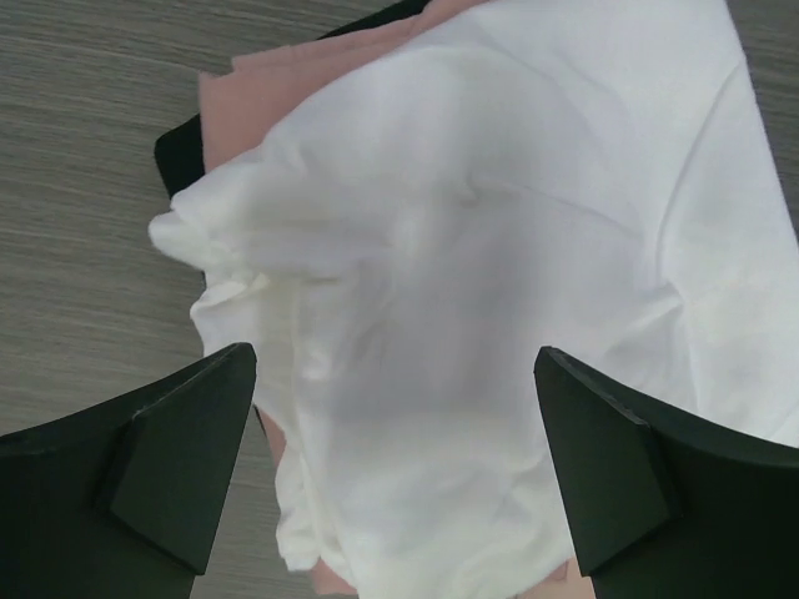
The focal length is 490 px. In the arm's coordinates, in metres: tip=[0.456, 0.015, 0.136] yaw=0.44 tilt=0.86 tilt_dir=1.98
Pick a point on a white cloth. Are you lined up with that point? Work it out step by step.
White cloth: at (547, 174)
Spot straight below the gripper: (390, 346)
Error right in the picture ≈ 0.059 m
Error up in the picture ≈ 0.065 m
Picture right, in the arm's axes = (cos(yaw), sin(yaw)) = (cos(0.44), sin(0.44)) = (0.905, 0.426)
Picture up, in the arm's axes = (-sin(yaw), cos(yaw)) = (-0.426, 0.905)
Move = error right · picture right + error up · picture up = 0.059 · (0.905, 0.426) + 0.065 · (-0.426, 0.905) = (0.026, 0.084) m
Target = tip + move = (0.456, 0.015) + (0.026, 0.084) = (0.482, 0.099) m
Length of the move = √(0.026² + 0.084²) = 0.088 m
Lined up (within 0.02 m)? 0.088 ≥ 0.02, so no
